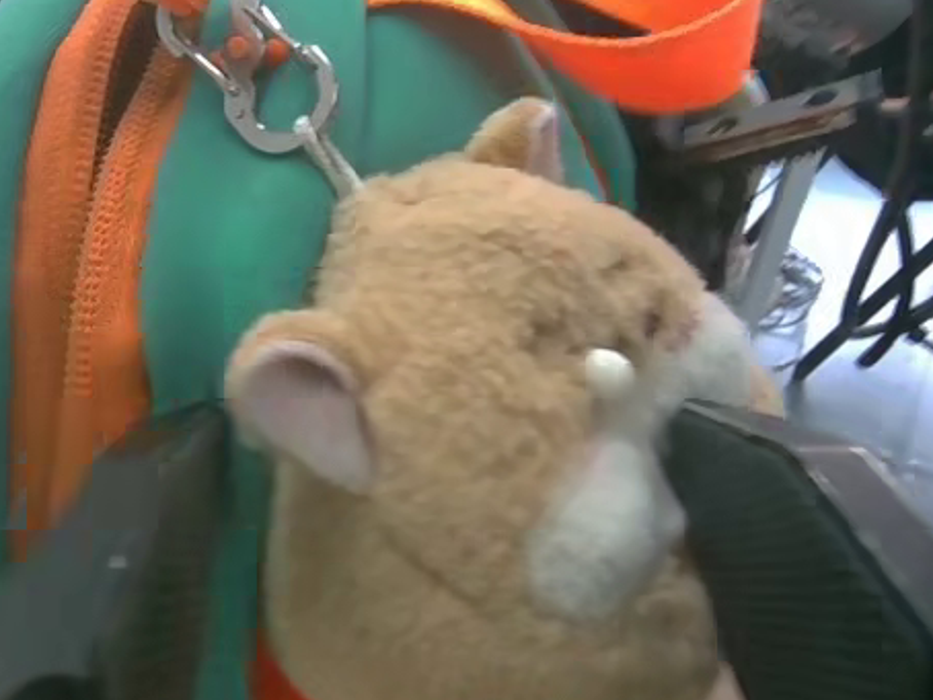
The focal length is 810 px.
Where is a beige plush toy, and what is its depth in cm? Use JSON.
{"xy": [486, 600], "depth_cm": 8.9}
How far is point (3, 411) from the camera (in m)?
0.103
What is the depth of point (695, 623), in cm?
8.9
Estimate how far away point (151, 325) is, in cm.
10.3
